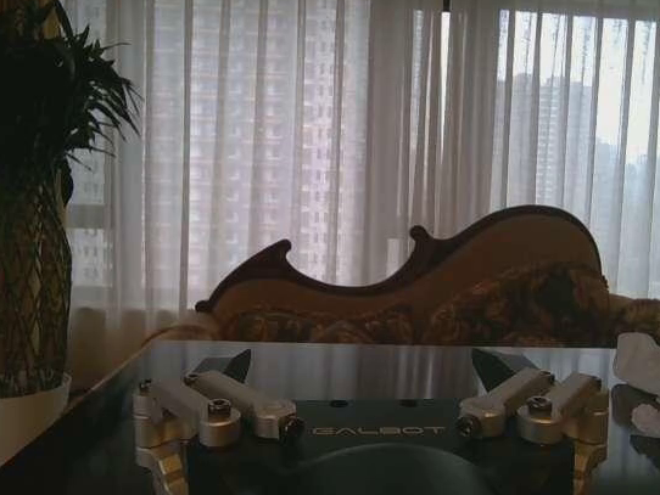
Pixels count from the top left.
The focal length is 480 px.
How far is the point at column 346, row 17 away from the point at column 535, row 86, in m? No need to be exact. Around 1.08 m
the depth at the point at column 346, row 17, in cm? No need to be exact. Around 247 cm
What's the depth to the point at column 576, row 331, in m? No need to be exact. Around 1.70 m
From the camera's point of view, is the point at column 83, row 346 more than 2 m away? Yep
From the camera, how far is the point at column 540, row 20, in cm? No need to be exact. Around 257 cm
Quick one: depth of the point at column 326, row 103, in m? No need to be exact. Around 2.49 m
